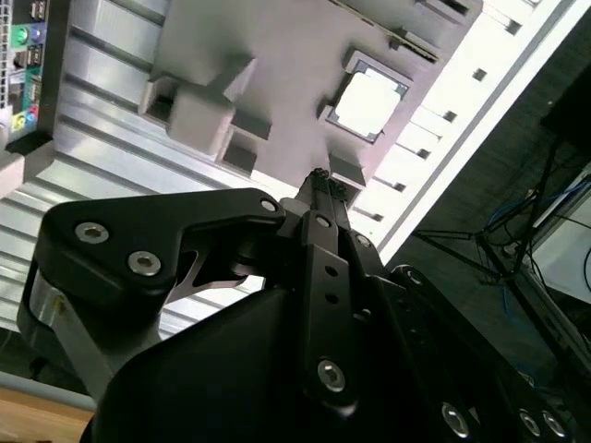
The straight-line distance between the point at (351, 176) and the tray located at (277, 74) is 10.7 cm.
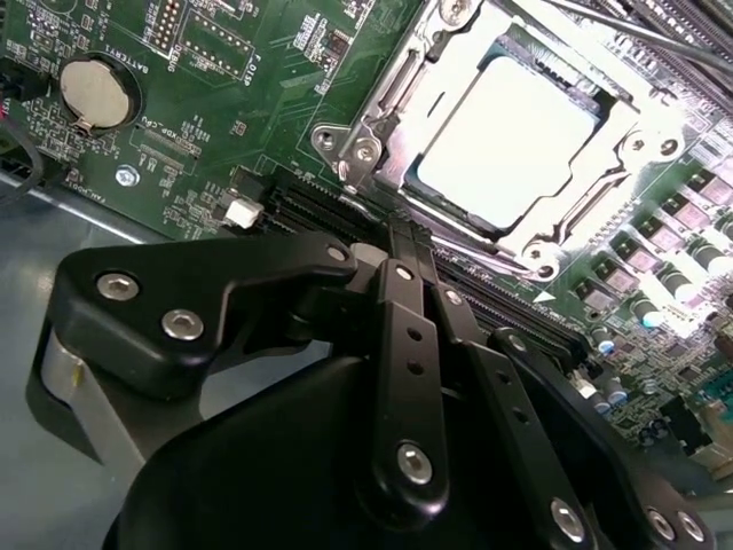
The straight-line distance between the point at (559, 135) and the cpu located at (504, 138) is 1.7 cm.
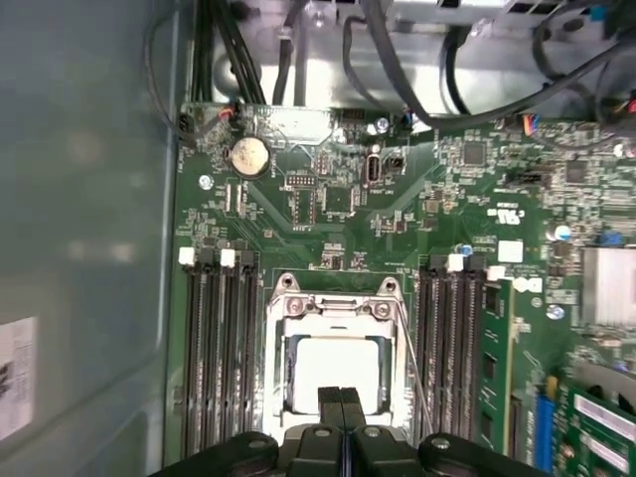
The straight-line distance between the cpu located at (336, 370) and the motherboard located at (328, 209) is 8.5 cm.
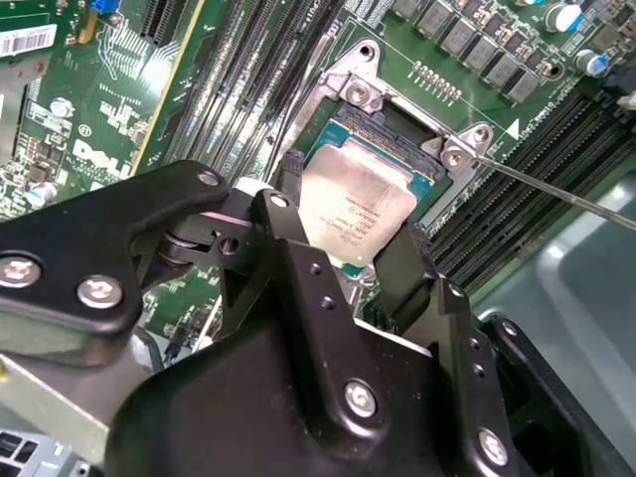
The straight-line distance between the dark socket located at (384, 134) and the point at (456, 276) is 8.2 cm.
